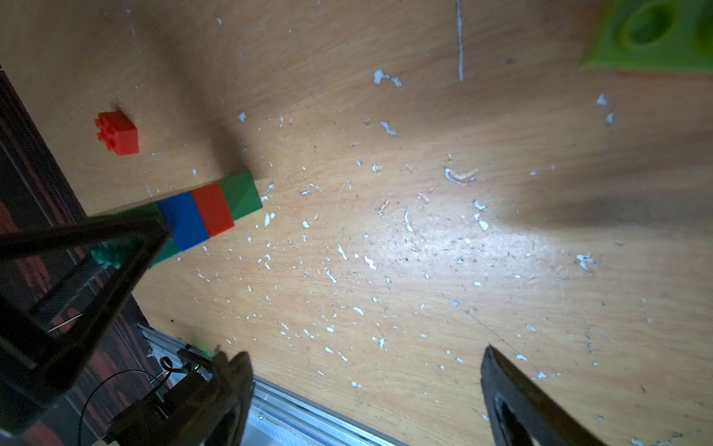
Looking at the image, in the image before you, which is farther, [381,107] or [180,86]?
[180,86]

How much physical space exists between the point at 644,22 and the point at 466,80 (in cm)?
6.0

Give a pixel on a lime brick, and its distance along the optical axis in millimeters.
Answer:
(653, 34), 60 millimeters

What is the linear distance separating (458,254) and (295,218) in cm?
12.5

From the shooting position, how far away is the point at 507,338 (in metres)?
0.151

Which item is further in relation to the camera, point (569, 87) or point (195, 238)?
point (195, 238)

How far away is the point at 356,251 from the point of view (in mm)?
184

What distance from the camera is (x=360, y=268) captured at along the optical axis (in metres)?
0.189

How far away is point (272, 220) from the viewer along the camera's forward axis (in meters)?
0.219

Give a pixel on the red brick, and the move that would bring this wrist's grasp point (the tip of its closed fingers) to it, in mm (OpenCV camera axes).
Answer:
(117, 133), offset (-261, -139, 172)

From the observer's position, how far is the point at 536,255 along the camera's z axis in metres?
0.127

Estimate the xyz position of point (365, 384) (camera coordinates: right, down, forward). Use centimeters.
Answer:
(0.4, 14.8, 24.3)

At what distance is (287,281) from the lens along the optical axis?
0.241 meters

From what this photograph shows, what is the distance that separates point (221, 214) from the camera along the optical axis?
17.2cm

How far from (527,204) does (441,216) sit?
41 millimetres

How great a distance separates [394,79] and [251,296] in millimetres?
260

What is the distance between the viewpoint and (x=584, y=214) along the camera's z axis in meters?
0.111

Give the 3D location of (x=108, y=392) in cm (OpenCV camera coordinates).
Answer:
(-60.3, 38.0, 59.4)

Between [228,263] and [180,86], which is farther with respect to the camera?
[228,263]
